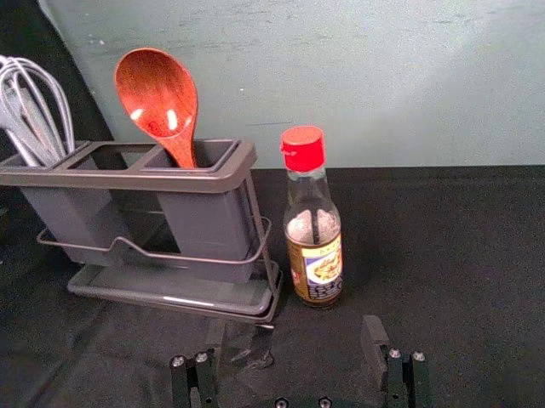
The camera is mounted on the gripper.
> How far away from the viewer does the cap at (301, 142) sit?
223 mm.
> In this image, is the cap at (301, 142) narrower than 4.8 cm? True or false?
True.
